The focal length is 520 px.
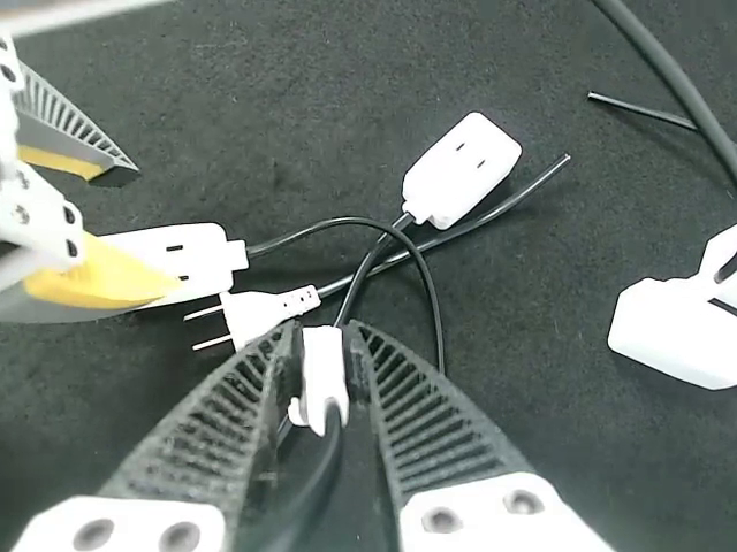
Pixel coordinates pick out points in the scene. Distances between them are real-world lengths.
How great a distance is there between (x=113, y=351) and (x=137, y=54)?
0.479 feet

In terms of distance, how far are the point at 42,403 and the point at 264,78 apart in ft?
0.561

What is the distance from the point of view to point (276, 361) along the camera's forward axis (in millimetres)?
115

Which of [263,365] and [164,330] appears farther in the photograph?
[164,330]

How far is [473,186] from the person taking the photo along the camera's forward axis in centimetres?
22.3

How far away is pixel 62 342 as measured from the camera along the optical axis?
0.204 m

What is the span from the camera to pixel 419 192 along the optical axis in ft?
0.740

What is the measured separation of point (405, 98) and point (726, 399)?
0.194 metres

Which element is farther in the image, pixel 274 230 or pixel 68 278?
pixel 274 230

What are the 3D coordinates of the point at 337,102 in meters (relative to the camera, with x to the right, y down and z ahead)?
(-0.012, -0.080, 0.255)

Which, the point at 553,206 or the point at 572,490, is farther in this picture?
the point at 553,206

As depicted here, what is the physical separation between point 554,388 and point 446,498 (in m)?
0.149

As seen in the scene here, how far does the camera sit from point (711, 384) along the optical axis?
0.694ft

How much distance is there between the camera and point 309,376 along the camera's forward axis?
0.422ft

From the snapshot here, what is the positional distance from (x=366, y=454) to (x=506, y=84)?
19.2 cm

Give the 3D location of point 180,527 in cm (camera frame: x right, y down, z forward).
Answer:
(-2.5, 3.6, 7.4)

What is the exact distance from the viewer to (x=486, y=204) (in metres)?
0.241

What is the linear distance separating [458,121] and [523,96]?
38mm

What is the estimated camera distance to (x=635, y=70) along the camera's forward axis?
0.909 ft

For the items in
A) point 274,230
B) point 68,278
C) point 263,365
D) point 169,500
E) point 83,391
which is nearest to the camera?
point 169,500

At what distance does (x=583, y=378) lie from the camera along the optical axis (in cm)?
21.5

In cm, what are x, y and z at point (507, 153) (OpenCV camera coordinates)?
(6.3, -4.9, 22.6)

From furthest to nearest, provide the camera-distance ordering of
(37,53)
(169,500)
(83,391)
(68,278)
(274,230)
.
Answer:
(37,53), (274,230), (83,391), (68,278), (169,500)
